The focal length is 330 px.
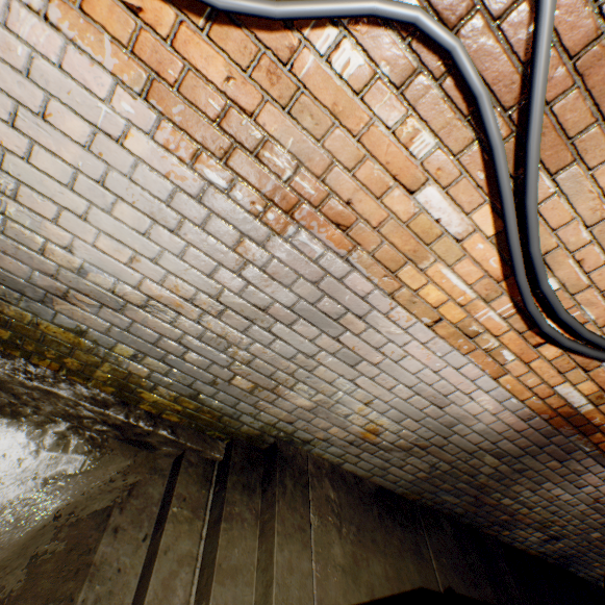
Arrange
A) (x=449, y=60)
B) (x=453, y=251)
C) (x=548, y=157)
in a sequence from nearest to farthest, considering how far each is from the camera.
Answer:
1. (x=449, y=60)
2. (x=548, y=157)
3. (x=453, y=251)

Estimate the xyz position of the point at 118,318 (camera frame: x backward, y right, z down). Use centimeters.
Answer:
(-164, -92, 8)

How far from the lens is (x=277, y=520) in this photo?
6.26 feet

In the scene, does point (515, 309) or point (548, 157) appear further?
point (515, 309)

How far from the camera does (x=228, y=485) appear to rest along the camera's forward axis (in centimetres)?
202

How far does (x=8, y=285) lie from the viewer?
1.52 m

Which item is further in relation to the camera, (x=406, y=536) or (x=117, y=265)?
(x=406, y=536)

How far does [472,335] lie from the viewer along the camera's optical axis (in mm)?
1752

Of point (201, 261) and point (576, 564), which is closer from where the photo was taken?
point (201, 261)

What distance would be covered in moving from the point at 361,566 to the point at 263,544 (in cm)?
70

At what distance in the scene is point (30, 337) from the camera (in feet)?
5.60

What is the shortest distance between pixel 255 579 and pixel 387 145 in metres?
2.19

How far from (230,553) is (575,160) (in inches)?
92.6

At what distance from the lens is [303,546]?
1.91 meters

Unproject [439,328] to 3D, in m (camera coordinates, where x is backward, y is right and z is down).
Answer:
(-1.72, 0.70, 0.13)

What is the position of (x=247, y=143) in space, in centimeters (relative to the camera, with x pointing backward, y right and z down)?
(-117, -20, -56)

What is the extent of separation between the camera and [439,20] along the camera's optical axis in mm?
953

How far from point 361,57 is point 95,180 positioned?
1.03 metres

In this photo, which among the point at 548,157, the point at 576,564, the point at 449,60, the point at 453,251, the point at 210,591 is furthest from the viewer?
the point at 576,564

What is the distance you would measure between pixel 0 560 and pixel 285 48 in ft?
8.36

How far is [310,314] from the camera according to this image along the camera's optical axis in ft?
5.44

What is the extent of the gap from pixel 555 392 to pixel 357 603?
1.69 m

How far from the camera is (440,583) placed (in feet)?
8.15
